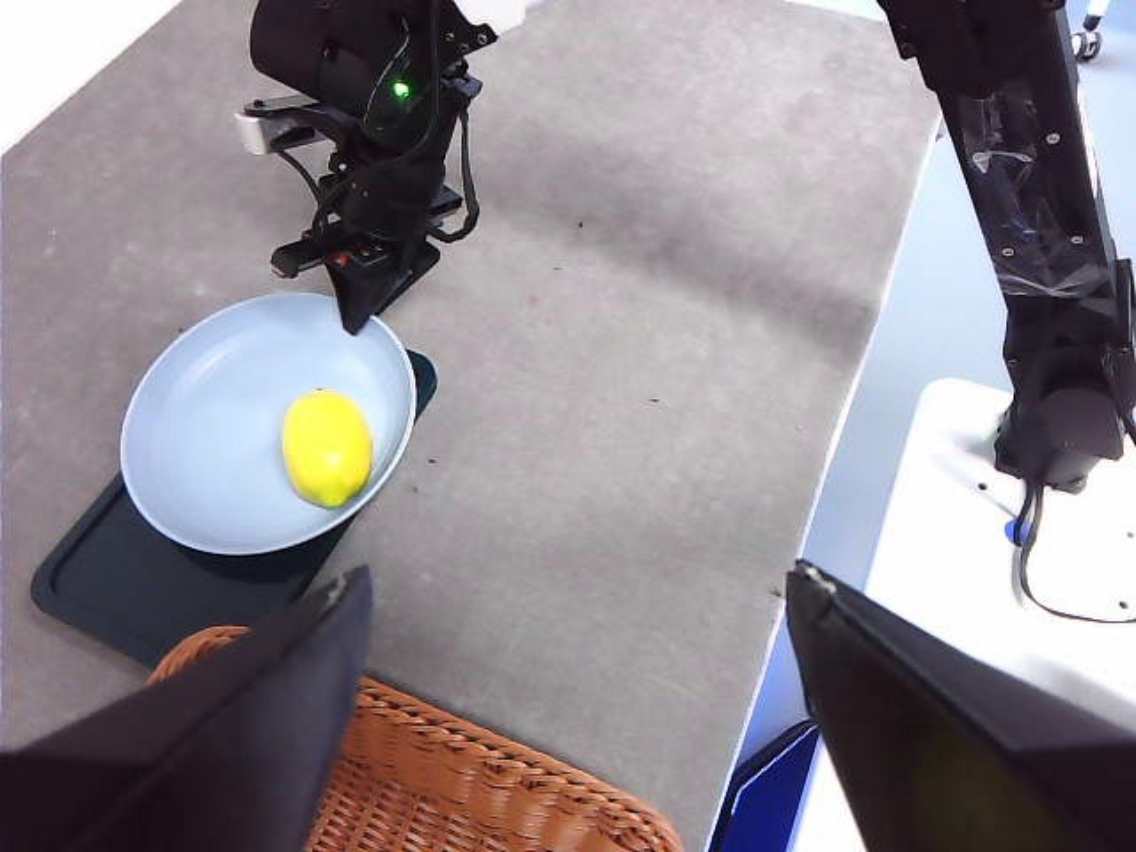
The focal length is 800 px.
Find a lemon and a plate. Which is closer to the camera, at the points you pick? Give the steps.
Lemon: pixel (329, 446), depth ~ 50.8 cm
Plate: pixel (215, 418), depth ~ 58.6 cm
Compare the depths: 50.8 < 58.6
Closer: lemon
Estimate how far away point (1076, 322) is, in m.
0.470
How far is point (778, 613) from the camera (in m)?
0.505
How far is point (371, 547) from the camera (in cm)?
53.5
